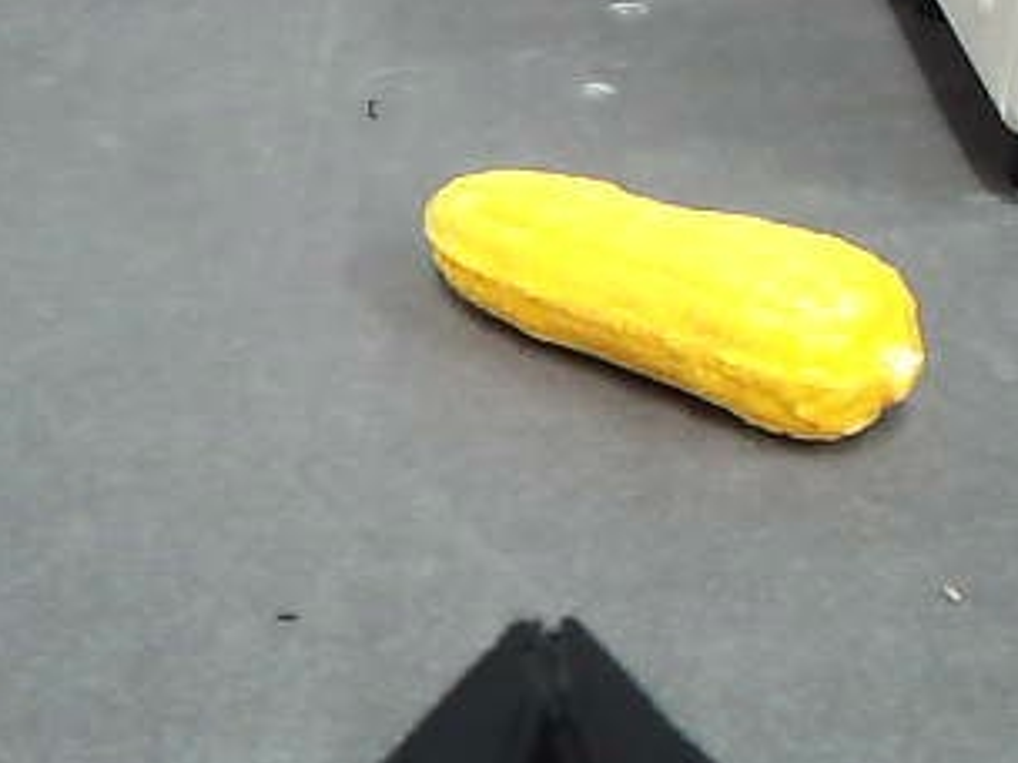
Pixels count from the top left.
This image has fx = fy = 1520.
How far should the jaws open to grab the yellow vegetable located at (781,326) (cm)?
4.1 cm
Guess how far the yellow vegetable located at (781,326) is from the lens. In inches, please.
12.9 in
